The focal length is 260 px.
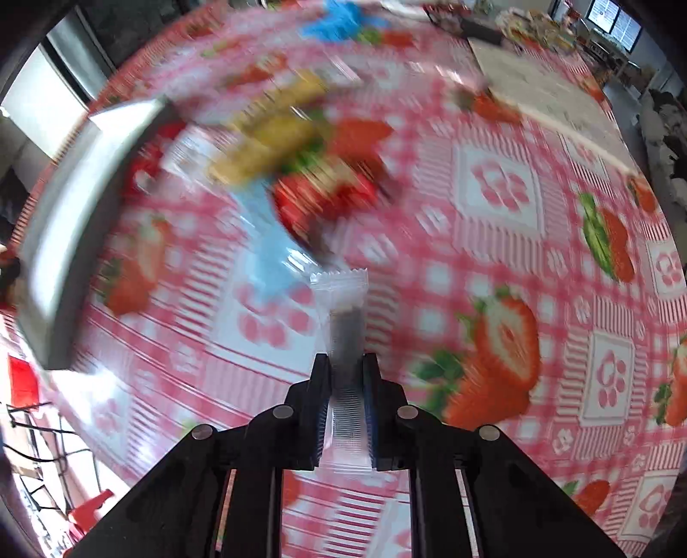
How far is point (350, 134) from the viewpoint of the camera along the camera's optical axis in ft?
0.557

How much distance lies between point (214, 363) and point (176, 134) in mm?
200

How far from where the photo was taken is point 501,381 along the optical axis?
4.98 inches

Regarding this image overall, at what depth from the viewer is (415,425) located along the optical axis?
7.1cm

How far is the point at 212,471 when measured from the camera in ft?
0.177

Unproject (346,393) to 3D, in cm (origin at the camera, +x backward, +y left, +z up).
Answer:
(-12.0, 0.0, -4.8)

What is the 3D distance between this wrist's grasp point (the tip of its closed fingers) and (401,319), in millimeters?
38

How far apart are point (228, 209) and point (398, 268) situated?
0.117 m

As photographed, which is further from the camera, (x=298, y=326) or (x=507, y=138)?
(x=507, y=138)

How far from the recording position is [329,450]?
0.121 metres

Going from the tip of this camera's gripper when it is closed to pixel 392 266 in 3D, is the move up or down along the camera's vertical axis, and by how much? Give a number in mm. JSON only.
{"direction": "up", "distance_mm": 52}

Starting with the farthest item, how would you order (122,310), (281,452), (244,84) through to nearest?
(244,84) > (122,310) > (281,452)

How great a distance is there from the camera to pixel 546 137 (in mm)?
170

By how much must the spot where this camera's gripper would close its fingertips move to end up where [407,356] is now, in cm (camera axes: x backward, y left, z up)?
(-0.4, -3.1, 0.4)

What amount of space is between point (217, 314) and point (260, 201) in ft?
0.235

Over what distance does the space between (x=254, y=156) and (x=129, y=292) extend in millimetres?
135

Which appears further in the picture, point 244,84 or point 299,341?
point 244,84

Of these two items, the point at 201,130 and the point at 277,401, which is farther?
the point at 201,130

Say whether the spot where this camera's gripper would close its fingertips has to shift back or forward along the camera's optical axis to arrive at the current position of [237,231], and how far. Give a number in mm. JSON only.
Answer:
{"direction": "forward", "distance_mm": 26}

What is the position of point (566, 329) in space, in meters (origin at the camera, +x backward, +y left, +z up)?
(-0.130, -0.147, -0.024)

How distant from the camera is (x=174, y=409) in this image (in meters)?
0.129

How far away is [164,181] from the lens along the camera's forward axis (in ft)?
0.563

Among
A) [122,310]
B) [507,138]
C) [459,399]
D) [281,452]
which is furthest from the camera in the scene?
[507,138]

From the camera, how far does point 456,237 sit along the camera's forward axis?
0.483ft

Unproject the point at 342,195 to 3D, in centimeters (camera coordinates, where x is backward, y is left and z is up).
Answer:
(-13.3, 0.2, 5.2)

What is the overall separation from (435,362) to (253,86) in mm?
293
